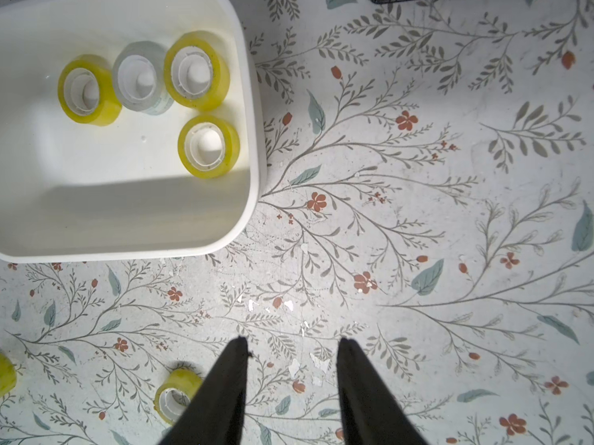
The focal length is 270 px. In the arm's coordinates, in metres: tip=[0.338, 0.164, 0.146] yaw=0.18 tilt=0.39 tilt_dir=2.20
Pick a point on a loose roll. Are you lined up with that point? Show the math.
Loose roll: pixel (1, 365)
Going straight down, the gripper lands at: (326, 243)
Offset right in the image ~ -0.369 m
Offset up in the image ~ -0.155 m
Image right, in the arm's axes = (cos(yaw), sin(yaw)) = (cos(0.18), sin(0.18)) = (0.984, 0.179)
Image up, in the arm's axes = (-sin(yaw), cos(yaw)) = (-0.179, 0.984)
Move = offset right * image right + offset up * image up = -0.369 * (0.984, 0.179) + (-0.155) * (-0.179, 0.984) = (-0.335, -0.219) m
Goal = tip + move = (0.338, 0.164) + (-0.335, -0.219) = (0.003, -0.055) m
Length of the move = sqrt((-0.335)**2 + (-0.219)**2) = 0.400 m
Lined up (within 0.02 m)? 0.400 >= 0.02, so no
